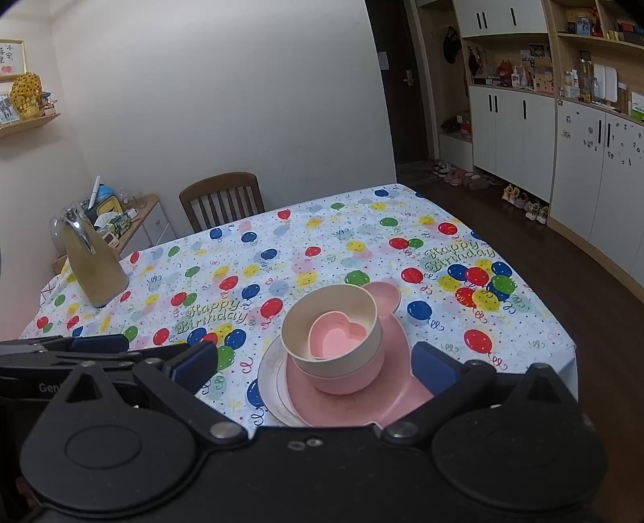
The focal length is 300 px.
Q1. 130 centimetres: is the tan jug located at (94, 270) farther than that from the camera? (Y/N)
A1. N

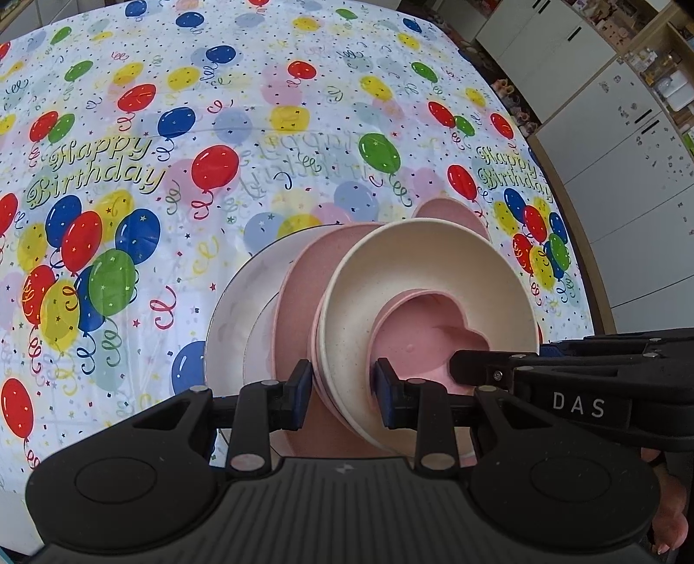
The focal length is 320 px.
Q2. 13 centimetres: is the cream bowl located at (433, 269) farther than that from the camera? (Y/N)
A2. Y

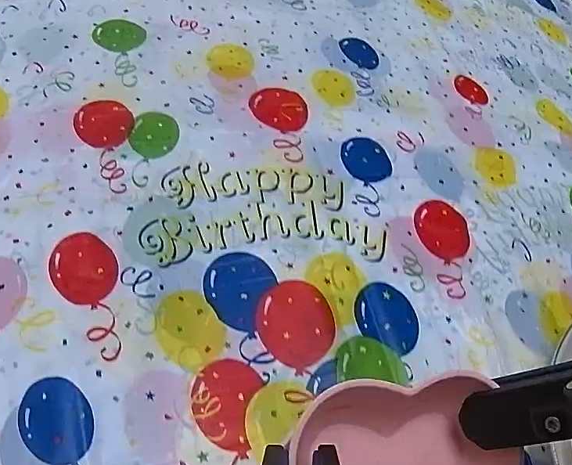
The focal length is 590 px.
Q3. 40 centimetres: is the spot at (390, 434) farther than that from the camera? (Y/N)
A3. N

